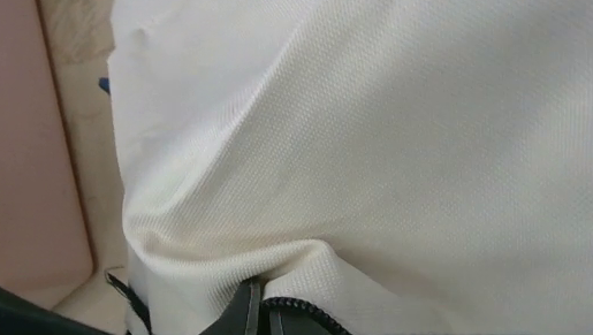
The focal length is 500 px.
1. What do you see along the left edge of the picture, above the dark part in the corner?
A flat pink object with a rounded corner
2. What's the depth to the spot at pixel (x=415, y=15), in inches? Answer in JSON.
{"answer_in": 5.5}
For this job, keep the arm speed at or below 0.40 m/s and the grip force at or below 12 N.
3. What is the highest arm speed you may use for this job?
0.40 m/s
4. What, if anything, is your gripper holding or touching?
My gripper appears to be touching the material at the bottom of the view, where it bunches into a fold.
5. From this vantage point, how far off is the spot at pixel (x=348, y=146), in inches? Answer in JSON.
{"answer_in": 5.8}
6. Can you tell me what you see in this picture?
A close-up of creased white woven fabric fills most of the view, with a flat pink object on a beige surface to the left and black parts along the bottom edge.
